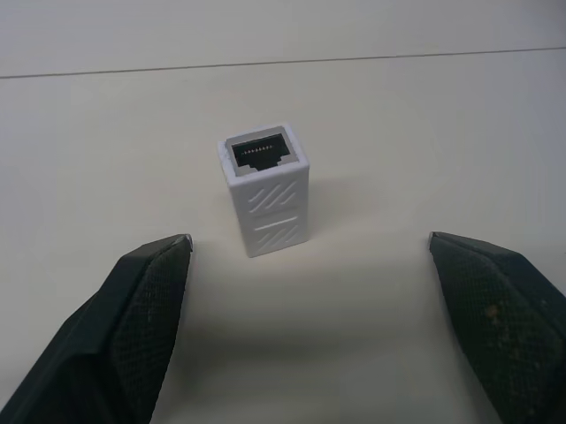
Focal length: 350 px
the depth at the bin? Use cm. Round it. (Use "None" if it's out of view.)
None

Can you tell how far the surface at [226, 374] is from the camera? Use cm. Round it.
Approximately 9 cm

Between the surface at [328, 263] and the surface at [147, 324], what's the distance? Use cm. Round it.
Approximately 5 cm

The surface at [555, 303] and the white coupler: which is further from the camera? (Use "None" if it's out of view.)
The white coupler

